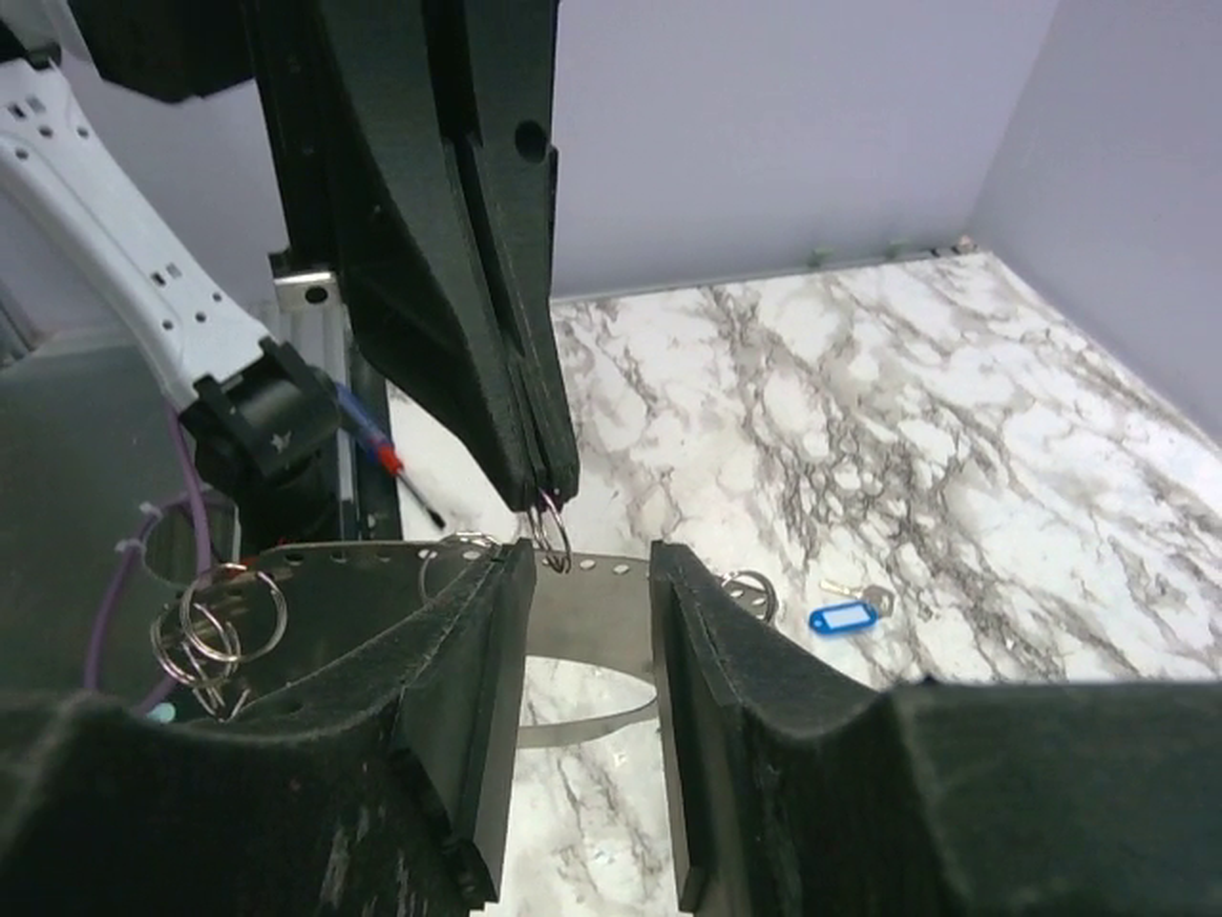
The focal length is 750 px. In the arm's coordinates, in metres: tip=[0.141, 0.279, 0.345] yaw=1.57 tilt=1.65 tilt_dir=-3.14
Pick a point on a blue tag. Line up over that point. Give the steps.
Blue tag: pixel (841, 616)
Going straight down, the gripper lands: below the image
Error right in the image: about 0.184 m
Error up in the image: about 0.204 m
Image right, in the arm's axes = (cos(yaw), sin(yaw)) = (cos(1.57), sin(1.57)) = (0.001, 1.000)
Image up, in the arm's axes = (-sin(yaw), cos(yaw)) = (-1.000, 0.001)
Move = error right * image right + error up * image up = 0.184 * (0.001, 1.000) + 0.204 * (-1.000, 0.001) = (-0.204, 0.184) m
Target = tip + move = (0.141, 0.279) + (-0.204, 0.184) = (-0.063, 0.463) m
Length of the move = sqrt((-0.204)^2 + 0.184^2) = 0.275 m
Lined up to begin with (within 0.02 m)? 0.275 >= 0.02, so no
